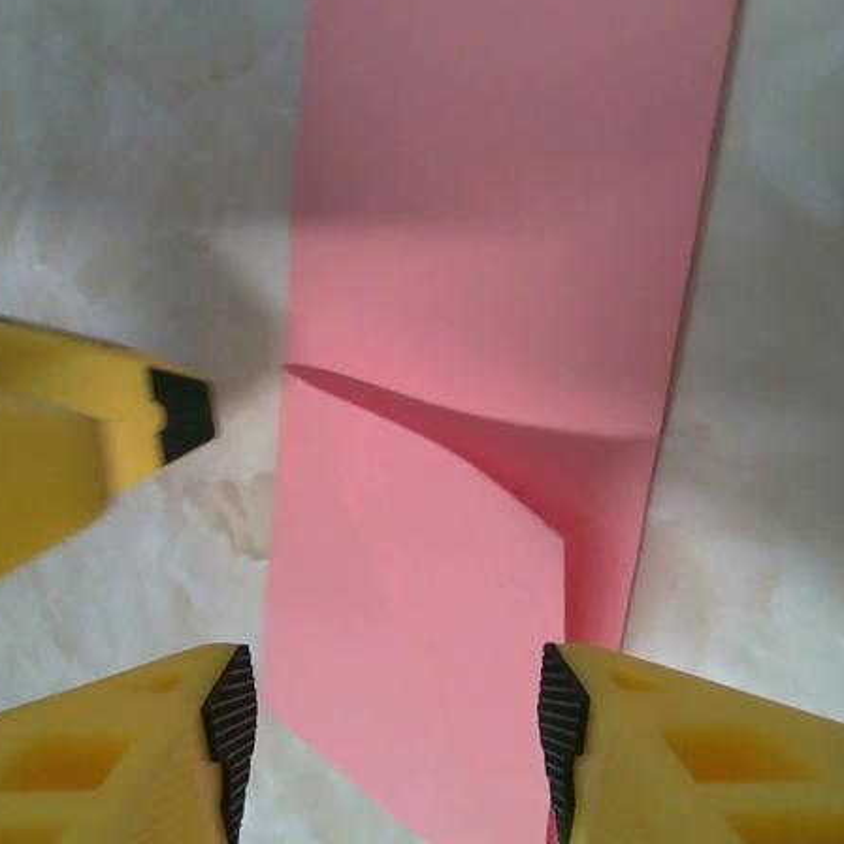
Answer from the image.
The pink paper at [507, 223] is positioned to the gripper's right.
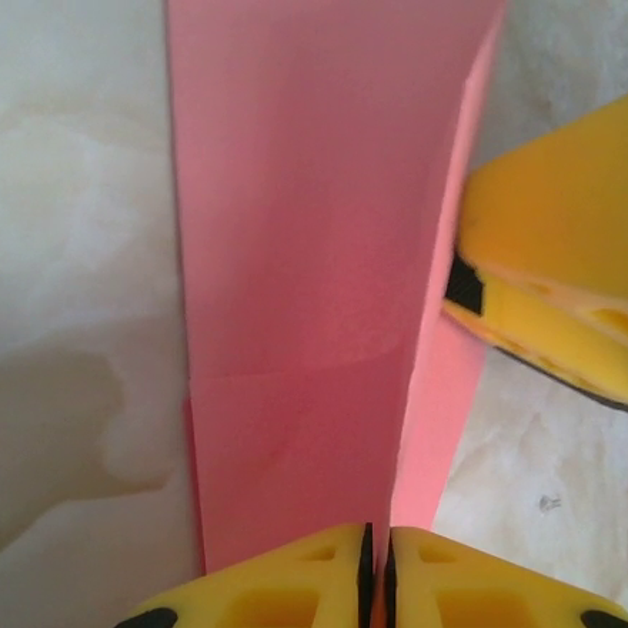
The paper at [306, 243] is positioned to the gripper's left.
